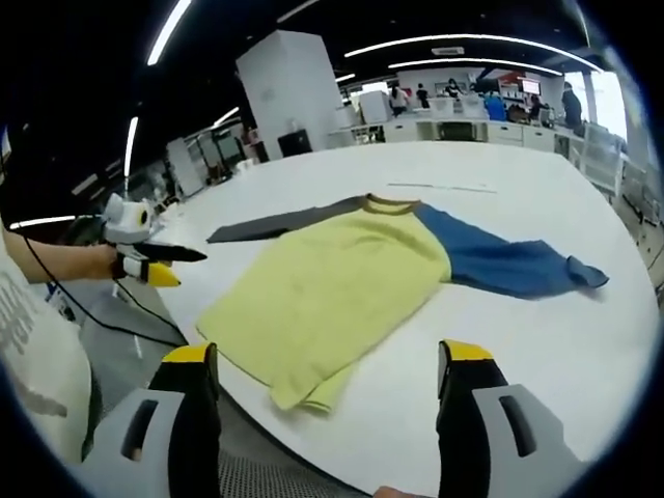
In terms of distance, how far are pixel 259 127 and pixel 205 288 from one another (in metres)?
3.458

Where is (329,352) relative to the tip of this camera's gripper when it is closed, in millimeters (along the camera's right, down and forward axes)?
(-9, 53, 88)

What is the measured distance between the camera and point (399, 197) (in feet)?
1.575

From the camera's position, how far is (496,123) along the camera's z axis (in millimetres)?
1371

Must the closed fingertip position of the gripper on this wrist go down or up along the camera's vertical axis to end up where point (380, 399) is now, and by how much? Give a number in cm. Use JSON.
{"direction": "down", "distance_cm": 8.1}

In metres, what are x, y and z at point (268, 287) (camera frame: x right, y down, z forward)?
(-0.094, 0.061, 0.338)

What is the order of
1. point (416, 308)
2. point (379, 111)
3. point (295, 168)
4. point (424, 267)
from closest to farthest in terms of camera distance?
point (416, 308)
point (424, 267)
point (295, 168)
point (379, 111)

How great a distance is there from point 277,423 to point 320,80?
3654 millimetres

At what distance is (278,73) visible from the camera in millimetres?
2294

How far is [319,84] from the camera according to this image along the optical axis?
102.43 inches

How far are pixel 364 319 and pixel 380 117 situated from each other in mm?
2564

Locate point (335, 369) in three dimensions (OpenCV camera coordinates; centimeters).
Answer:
(0.8, 11.9, 19.5)

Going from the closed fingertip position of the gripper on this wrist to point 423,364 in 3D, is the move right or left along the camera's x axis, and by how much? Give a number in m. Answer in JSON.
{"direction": "right", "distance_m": 0.082}

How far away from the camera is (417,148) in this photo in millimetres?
817

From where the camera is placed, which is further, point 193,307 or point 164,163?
point 164,163

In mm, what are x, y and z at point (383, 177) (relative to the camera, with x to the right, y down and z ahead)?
(165, -212, 612)

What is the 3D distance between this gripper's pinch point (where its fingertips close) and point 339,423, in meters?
0.104

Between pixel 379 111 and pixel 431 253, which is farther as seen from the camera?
pixel 379 111

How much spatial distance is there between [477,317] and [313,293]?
0.707 ft

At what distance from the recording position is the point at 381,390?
170 mm

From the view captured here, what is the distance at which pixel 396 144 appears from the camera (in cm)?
95.7

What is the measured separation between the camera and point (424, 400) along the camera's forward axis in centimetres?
14.7

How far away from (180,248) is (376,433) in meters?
0.390

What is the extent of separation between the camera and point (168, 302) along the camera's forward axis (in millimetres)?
388

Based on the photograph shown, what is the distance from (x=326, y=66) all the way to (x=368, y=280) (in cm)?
378.8

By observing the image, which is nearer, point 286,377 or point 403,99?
point 286,377

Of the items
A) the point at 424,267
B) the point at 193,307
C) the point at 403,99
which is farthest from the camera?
the point at 403,99
